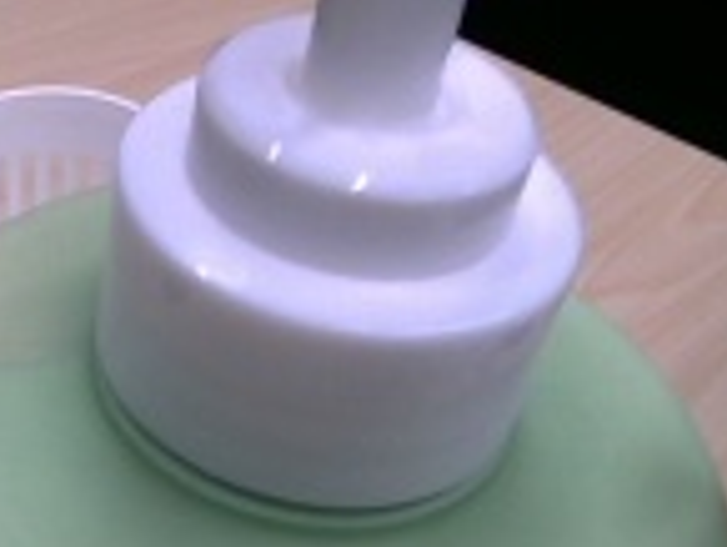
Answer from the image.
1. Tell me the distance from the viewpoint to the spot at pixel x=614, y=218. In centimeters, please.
Roughly 48 centimeters
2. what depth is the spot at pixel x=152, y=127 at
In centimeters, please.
Roughly 8 centimeters
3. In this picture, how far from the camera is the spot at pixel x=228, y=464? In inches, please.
Roughly 3 inches
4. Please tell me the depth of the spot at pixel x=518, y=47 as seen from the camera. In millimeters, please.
Roughly 1371 millimeters
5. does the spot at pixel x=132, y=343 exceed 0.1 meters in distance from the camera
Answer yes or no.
No
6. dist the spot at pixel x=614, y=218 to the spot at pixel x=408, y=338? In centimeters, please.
Roughly 41 centimeters
